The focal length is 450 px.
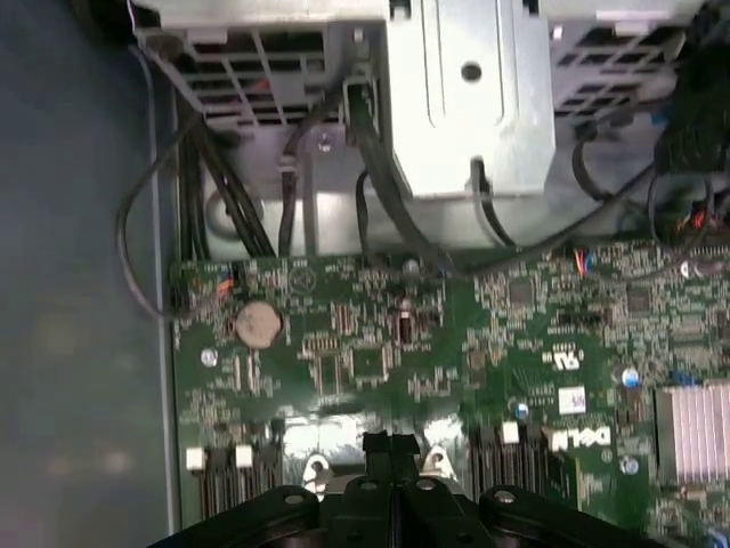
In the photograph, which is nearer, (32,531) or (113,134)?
(32,531)

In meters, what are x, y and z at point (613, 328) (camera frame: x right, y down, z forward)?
(0.120, 0.024, 0.217)

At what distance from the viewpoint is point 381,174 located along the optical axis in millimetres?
140

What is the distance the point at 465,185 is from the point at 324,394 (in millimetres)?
123

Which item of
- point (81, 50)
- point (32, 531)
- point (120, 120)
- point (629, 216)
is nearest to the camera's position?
point (32, 531)

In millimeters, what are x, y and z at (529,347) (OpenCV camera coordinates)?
(79, 33, 215)

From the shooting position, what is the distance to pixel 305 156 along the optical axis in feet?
0.736

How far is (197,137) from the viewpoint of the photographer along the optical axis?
0.211 m

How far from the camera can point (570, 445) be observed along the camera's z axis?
21.5 cm

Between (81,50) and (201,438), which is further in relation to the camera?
(201,438)

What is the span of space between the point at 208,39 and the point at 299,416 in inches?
6.13

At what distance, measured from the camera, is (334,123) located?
8.61 inches

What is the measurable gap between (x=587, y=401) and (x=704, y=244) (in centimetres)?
9.4

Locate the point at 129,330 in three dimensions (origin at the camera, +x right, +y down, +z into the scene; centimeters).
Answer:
(-9.1, 2.0, 17.4)

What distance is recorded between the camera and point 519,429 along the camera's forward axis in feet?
0.661

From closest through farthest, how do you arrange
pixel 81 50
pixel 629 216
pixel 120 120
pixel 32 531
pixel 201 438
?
pixel 32 531, pixel 81 50, pixel 120 120, pixel 201 438, pixel 629 216

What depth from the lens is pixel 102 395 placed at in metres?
0.152

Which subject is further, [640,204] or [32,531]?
[640,204]

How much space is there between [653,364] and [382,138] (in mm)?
176

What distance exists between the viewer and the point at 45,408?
0.123 meters

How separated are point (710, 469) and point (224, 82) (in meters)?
0.273

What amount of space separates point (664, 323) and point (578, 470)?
0.090 metres

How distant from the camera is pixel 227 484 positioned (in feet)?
0.667
